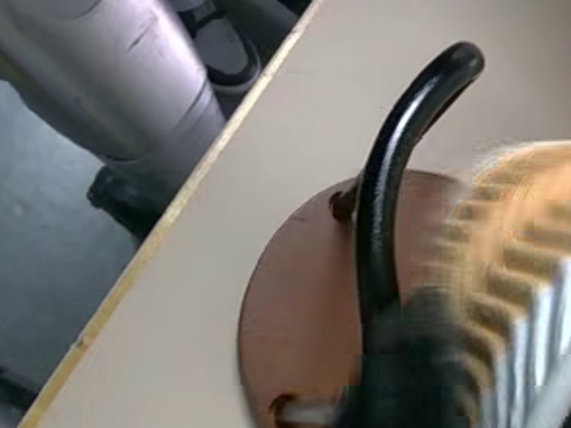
From the viewpoint of this photo, the spot at pixel [525, 359] is 6 cm away.
Of the spot at pixel [550, 111] and the spot at pixel [53, 61], the camera is closer to the spot at pixel [550, 111].
The spot at pixel [142, 409] lies at roughly 22 cm from the camera.
